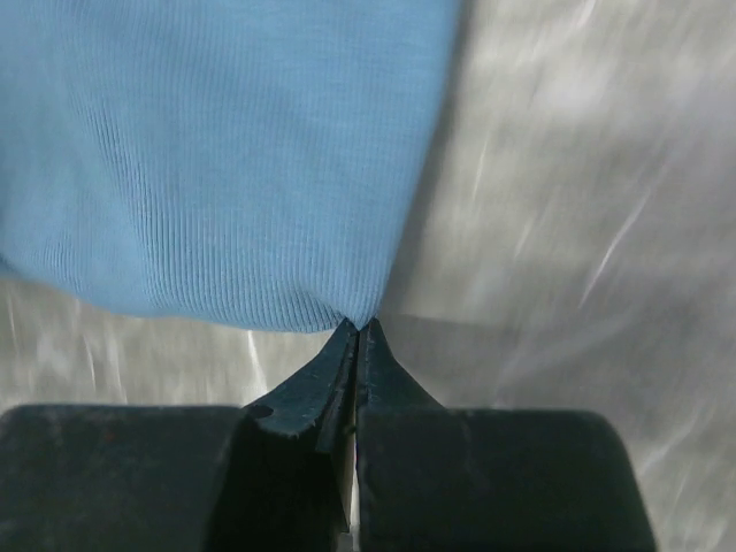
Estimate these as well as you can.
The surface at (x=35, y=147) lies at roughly one hundred fifty-three millimetres from the camera.
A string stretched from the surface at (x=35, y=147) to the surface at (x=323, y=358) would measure one hundred thirty-one millimetres.
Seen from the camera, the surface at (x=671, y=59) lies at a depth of one hundred four millimetres.
